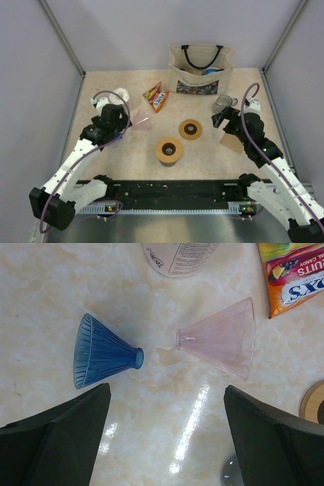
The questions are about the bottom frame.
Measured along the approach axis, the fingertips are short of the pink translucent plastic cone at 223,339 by 15.9 cm.
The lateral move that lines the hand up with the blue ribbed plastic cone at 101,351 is 7.3 cm to the left.
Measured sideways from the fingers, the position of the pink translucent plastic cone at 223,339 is 9.3 cm to the right.
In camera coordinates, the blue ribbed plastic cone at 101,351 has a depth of 22.6 cm.
